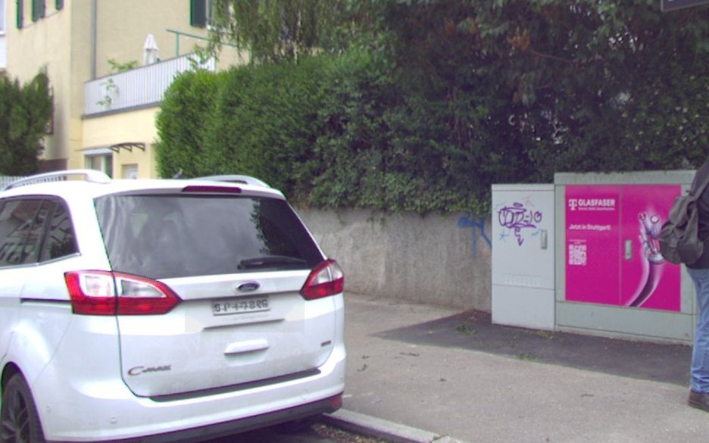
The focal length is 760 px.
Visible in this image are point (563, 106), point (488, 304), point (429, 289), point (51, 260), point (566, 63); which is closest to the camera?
point (51, 260)

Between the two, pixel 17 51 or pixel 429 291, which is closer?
pixel 429 291

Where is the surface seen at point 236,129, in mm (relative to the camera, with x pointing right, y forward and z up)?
(-1770, 11971, 1383)

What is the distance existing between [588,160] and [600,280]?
3.64 feet

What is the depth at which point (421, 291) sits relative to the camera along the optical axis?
30.1 ft

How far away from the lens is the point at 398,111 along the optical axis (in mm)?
9359

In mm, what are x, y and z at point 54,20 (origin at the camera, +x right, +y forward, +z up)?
(-7947, 21427, 5291)

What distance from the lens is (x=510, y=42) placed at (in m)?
5.77

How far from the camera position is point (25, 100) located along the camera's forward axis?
67.6 feet

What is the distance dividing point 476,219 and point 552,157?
144cm

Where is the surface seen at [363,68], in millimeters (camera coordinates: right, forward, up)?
(128, 9803, 1931)

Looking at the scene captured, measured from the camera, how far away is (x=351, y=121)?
32.9 ft

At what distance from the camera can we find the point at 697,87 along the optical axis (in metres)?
6.09

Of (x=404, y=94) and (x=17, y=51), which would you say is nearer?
(x=404, y=94)

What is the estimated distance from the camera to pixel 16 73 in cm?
2413

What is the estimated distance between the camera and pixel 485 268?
836cm

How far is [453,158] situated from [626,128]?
258 cm

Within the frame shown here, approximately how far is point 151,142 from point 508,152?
8.31 m

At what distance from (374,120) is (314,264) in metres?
5.28

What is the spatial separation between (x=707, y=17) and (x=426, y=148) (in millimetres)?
4097

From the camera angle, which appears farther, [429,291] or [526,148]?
[429,291]

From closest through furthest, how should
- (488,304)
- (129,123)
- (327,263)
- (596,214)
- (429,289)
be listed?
(327,263) → (596,214) → (488,304) → (429,289) → (129,123)

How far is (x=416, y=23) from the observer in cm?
755
